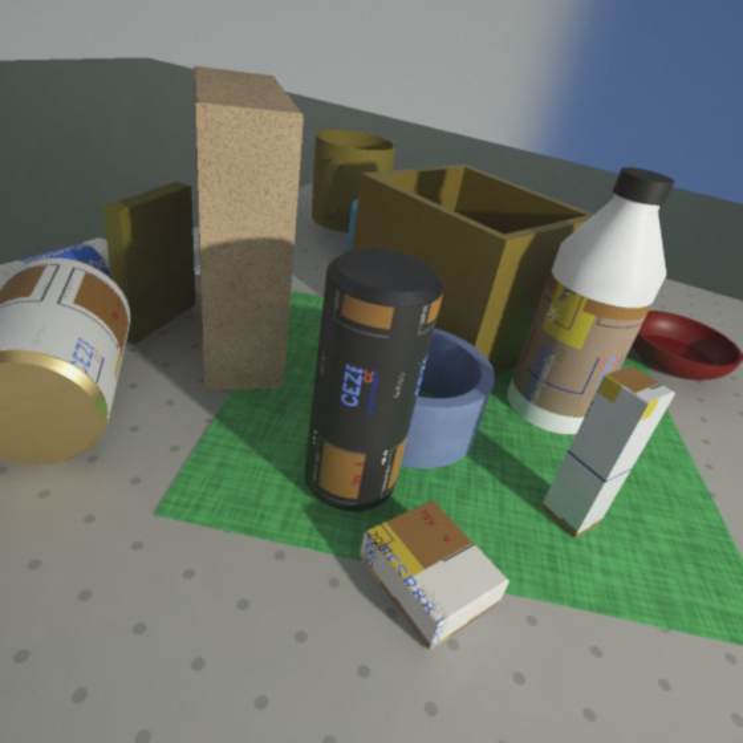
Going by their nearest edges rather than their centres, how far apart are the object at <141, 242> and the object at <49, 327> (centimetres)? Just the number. 1.2
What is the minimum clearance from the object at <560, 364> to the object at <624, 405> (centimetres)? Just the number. 6.1
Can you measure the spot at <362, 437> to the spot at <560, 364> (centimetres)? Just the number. 16.3
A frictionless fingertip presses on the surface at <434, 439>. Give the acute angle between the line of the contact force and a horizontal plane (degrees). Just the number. 0
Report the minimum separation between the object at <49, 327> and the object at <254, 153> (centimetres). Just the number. 4.6
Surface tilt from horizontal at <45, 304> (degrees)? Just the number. 8
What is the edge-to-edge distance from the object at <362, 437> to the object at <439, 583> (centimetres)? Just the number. 2.0
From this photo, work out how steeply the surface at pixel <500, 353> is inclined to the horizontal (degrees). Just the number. 90
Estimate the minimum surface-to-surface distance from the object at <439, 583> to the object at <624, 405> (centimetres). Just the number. 6.9
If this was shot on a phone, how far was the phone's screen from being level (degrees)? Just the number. 56
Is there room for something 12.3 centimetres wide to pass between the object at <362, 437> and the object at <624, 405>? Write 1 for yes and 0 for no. 0
